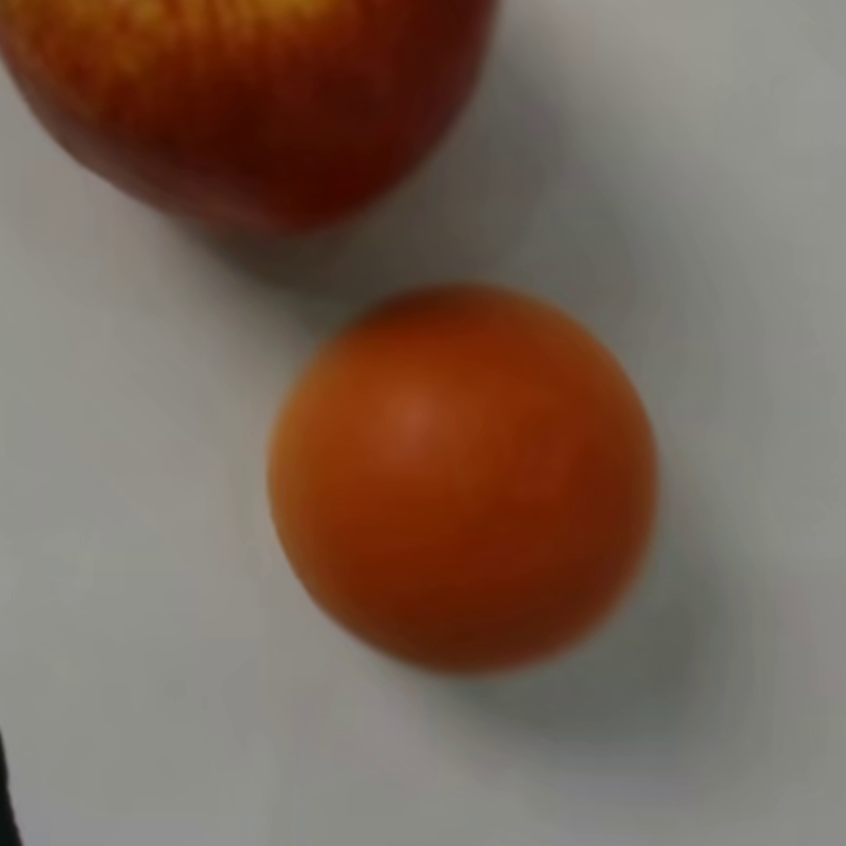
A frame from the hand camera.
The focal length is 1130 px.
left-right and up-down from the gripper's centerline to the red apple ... Left by 28 millimeters, then up by 55 millimeters.
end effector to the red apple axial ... 64 millimeters.
